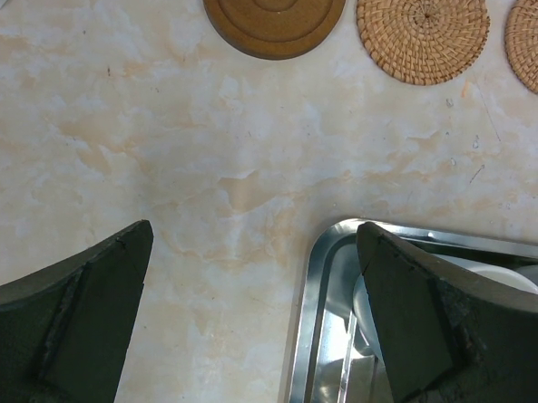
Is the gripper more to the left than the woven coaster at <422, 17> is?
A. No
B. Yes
B
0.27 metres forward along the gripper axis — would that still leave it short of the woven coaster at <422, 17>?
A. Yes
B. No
B
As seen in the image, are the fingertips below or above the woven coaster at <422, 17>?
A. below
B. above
A
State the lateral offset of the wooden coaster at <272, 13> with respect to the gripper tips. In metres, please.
right: 0.012 metres
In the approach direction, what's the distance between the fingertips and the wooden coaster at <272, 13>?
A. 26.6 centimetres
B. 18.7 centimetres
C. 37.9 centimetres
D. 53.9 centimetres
B
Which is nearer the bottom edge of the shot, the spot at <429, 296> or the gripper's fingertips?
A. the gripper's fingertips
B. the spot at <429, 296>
B
